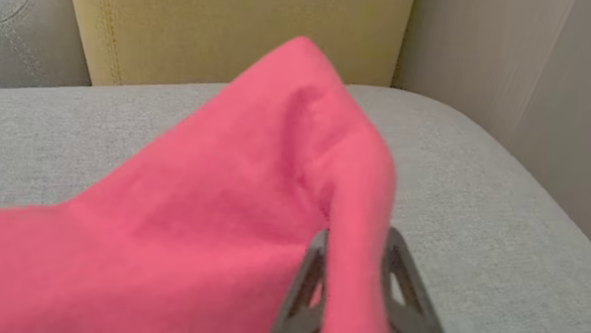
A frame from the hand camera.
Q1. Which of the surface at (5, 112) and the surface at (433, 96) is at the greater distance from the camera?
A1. The surface at (433, 96).

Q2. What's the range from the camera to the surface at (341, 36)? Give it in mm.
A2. 483 millimeters.

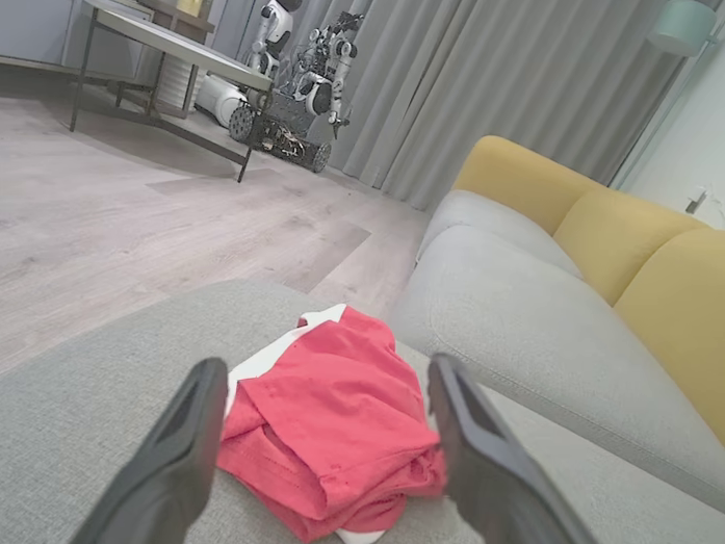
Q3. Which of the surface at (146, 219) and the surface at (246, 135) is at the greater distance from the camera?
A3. The surface at (246, 135).

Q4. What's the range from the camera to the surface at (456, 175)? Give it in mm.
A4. 3892 millimeters.

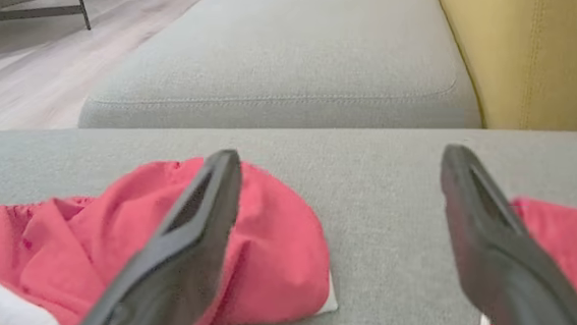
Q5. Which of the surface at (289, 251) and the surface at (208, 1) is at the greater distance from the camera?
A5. The surface at (208, 1).

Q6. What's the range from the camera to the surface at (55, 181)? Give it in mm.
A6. 427 millimeters.

